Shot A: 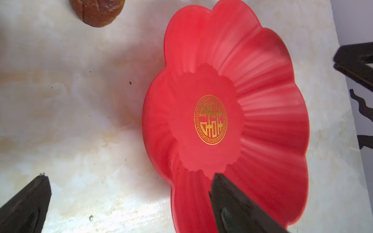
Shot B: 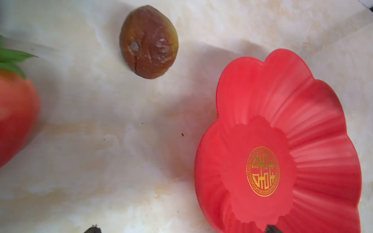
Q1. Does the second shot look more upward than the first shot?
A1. yes

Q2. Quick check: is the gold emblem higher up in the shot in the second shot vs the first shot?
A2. no

